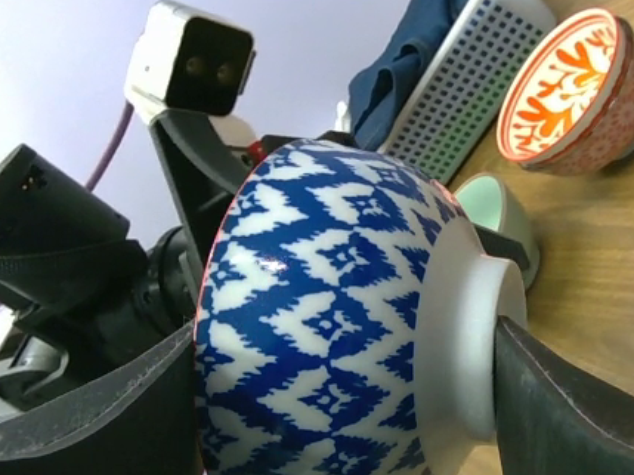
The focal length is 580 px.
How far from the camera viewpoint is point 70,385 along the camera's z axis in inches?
12.04

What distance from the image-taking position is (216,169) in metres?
0.21

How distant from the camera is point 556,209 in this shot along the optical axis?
44.8 centimetres

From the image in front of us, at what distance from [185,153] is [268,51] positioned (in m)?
0.68

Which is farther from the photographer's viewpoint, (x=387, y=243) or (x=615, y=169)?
(x=615, y=169)

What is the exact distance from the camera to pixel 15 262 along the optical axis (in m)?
0.26

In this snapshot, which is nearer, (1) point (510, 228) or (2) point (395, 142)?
(1) point (510, 228)

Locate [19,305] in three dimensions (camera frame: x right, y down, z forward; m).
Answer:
(-0.144, 0.033, 0.296)

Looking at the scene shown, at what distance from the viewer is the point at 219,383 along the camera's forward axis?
0.12 meters

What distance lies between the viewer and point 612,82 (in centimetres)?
33.5

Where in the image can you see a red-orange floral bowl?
[577, 95]

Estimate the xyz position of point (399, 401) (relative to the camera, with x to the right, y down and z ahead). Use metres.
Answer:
(0.017, 0.034, 0.119)

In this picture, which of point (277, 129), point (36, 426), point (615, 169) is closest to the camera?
point (36, 426)

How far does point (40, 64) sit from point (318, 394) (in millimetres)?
795

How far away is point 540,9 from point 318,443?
551 mm

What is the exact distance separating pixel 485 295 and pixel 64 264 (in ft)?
0.65

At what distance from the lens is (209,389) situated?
0.12 metres

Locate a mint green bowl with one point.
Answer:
[500,212]

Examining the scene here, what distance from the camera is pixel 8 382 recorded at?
326mm
